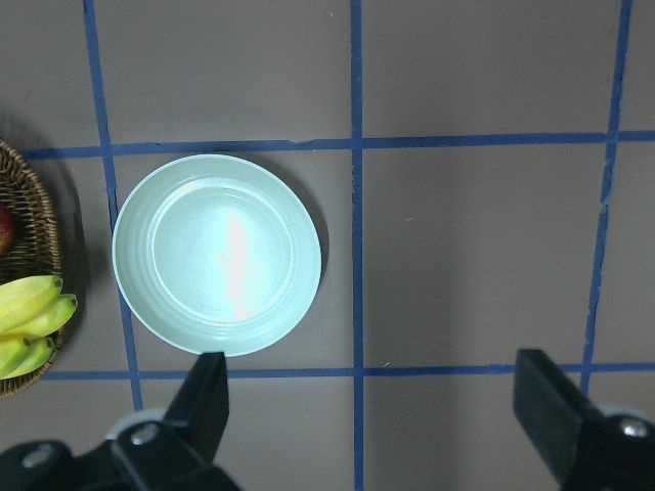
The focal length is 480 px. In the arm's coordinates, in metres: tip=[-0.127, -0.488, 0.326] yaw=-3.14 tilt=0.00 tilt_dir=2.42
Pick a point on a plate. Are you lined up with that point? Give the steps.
Plate: pixel (217, 250)
Where the gripper would land: (353, 217)
Offset right in the image ≈ -0.133 m
Offset up in the image ≈ -0.031 m
Image right, in the arm's axes = (cos(yaw), sin(yaw)) = (cos(-3.14), sin(-3.14)) = (-1.000, -0.002)
Image up, in the arm's axes = (-sin(yaw), cos(yaw)) = (0.002, -1.000)
Move = offset right × image right + offset up × image up = -0.133 × (-1.000, -0.002) + (-0.031) × (0.002, -1.000) = (0.133, 0.031) m
Goal = tip + move = (-0.127, -0.488) + (0.133, 0.031) = (0.006, -0.457) m
Distance to move = √(0.133² + 0.031²) = 0.137 m
Lined up (within 0.02 m)? 0.137 ≥ 0.02, so no
